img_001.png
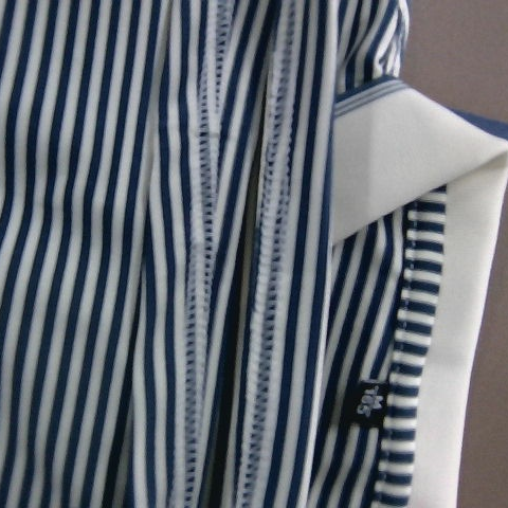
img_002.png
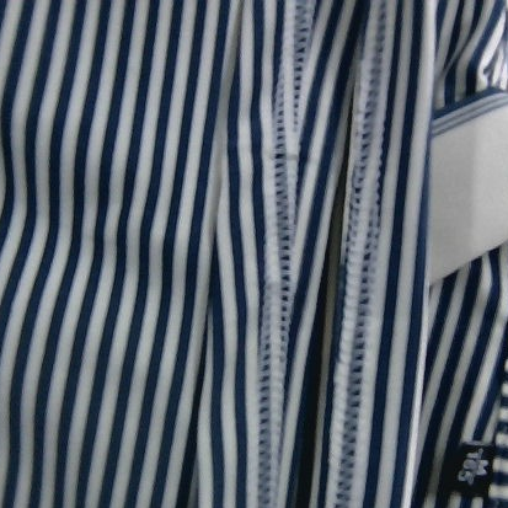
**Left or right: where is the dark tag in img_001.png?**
right

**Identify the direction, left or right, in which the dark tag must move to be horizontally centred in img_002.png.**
left

